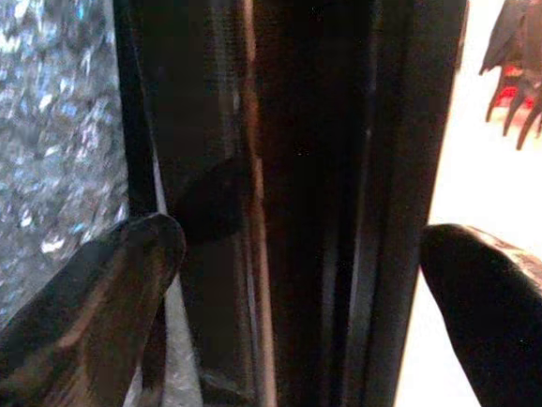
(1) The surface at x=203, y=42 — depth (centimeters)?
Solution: approx. 8.1 cm
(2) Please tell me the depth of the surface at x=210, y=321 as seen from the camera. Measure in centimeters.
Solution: approx. 12.0 cm
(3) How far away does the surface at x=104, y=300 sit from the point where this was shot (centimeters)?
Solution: approx. 6.2 cm
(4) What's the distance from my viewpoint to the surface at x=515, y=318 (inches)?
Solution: approx. 2.7 in
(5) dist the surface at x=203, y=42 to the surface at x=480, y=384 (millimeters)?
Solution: approx. 90 mm
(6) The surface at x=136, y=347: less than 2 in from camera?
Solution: no
